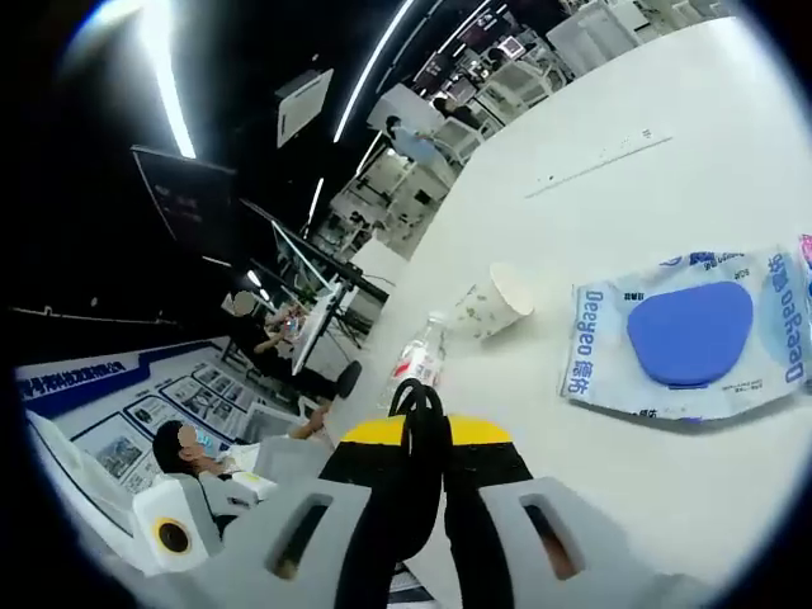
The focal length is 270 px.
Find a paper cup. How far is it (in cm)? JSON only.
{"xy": [497, 301], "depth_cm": 27.1}
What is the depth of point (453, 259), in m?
0.556
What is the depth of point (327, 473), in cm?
6.0
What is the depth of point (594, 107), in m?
0.381
